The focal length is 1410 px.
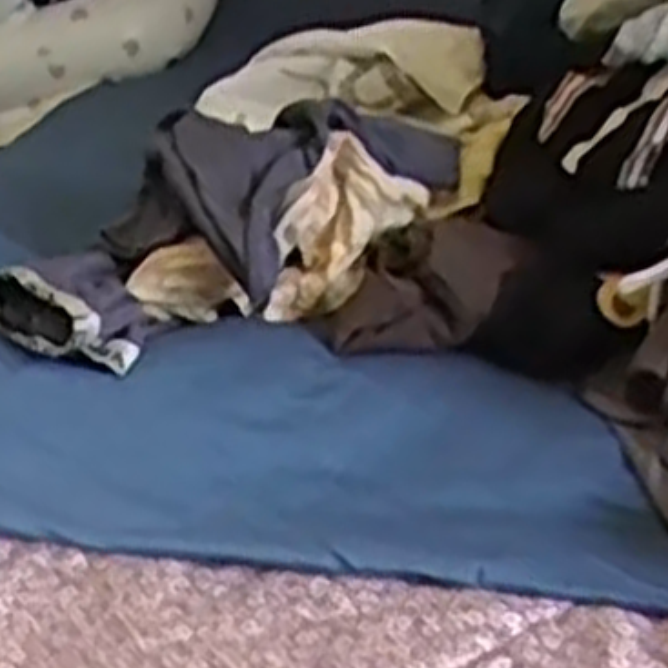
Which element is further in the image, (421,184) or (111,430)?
(421,184)

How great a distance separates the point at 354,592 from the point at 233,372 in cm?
22.6

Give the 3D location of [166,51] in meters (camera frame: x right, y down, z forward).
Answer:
(-0.201, -0.337, 1.687)

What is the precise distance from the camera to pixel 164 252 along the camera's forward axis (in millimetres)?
1072

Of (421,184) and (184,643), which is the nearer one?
(184,643)

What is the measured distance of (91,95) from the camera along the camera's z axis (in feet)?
5.57

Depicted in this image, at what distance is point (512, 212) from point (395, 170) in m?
0.11

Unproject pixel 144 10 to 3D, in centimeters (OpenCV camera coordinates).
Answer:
(-22.3, -38.1, 165.7)

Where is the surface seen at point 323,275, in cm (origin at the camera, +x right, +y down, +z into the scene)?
(-0.8, -4.4, 106.6)

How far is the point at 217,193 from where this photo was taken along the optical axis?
3.374 feet

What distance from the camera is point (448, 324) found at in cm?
100.8

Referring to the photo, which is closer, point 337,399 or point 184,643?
point 184,643

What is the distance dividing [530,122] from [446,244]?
179 mm

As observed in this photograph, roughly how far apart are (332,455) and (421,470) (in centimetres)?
6.0

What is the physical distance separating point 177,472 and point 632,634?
31.1 centimetres

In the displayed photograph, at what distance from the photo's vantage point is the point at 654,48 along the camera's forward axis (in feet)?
3.24

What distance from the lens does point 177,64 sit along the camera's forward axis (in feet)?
5.63

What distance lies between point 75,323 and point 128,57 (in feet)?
2.41

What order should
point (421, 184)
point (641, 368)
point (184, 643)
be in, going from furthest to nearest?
point (421, 184), point (641, 368), point (184, 643)

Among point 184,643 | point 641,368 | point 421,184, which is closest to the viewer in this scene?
point 184,643

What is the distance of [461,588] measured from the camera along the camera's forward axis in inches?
32.65

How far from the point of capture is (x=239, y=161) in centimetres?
105.5

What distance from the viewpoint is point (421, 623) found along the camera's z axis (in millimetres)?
817
